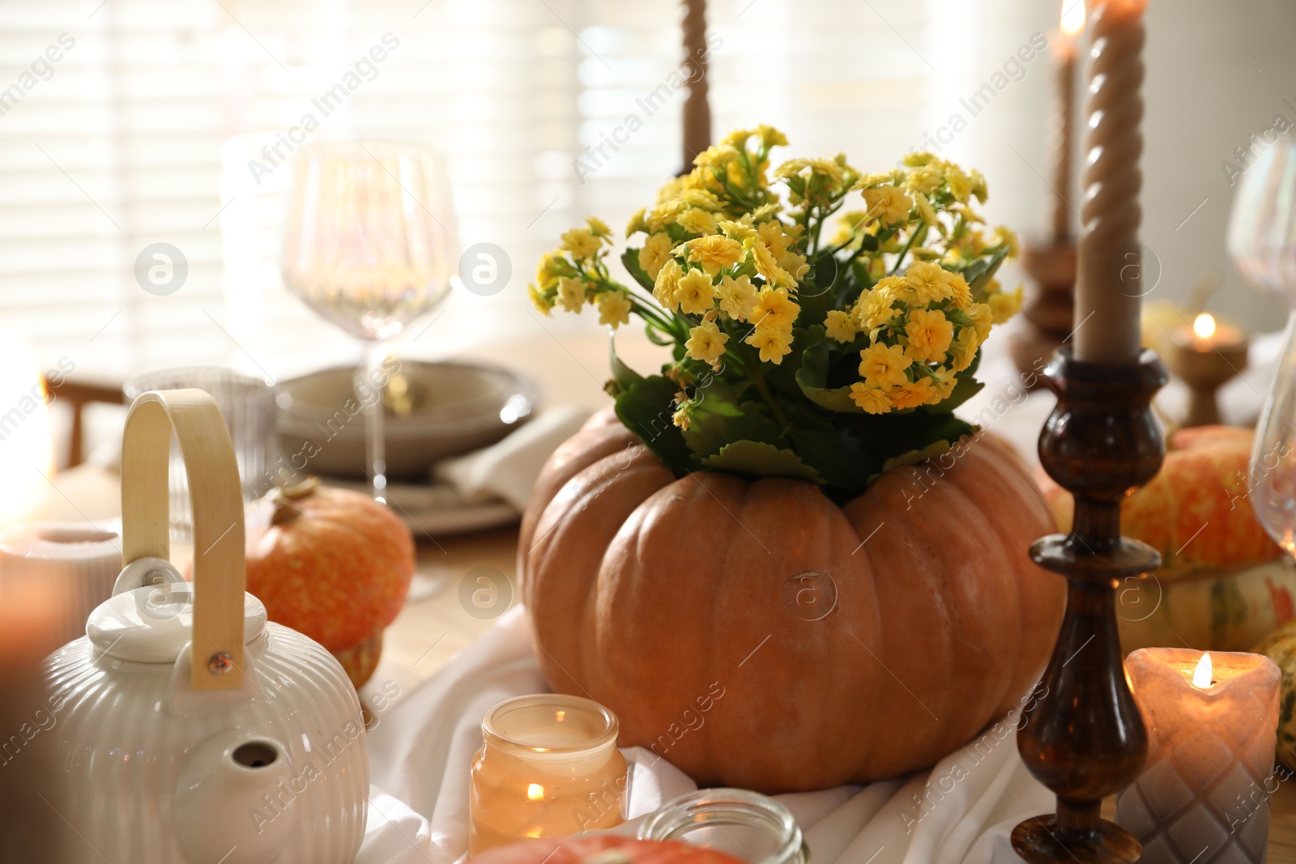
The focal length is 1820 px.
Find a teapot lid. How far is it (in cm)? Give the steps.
Position in the image: (157, 623)
Edge pixels: (86, 630), (265, 611)
Size in pixels = sqrt((265 - 86)**2 + (630 - 611)**2) = 180 px
True size ~ 7.3 cm
Distance from the camera = focal length * true size / size in pixels = 1820 * 7.3 / 180 = 73.8 cm
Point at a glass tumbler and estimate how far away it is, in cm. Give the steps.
Position in the image: (239, 421)
Edge pixels: (192, 538), (213, 367)
Size in pixels = sqrt((213 - 192)**2 + (538 - 367)**2) = 172 px
True size ~ 9.8 cm
Distance from the camera = focal length * true size / size in pixels = 1820 * 9.8 / 172 = 103.7 cm
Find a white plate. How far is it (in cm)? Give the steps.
Position in the image: (437, 508)
Edge pixels: (321, 479), (515, 521)
Size in pixels = sqrt((515 - 321)**2 + (521 - 479)**2) = 198 px
True size ~ 12.0 cm
Distance from the camera = focal length * true size / size in pixels = 1820 * 12.0 / 198 = 110.3 cm
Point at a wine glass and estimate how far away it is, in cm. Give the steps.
Position in the image: (368, 250)
Edge pixels: (366, 142), (379, 499)
Size in pixels = sqrt((379 - 366)**2 + (499 - 142)**2) = 357 px
True size ~ 19.8 cm
Distance from the camera = focal length * true size / size in pixels = 1820 * 19.8 / 357 = 100.9 cm
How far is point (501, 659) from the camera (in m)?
0.94
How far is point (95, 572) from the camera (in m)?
0.85
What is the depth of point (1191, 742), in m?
0.77
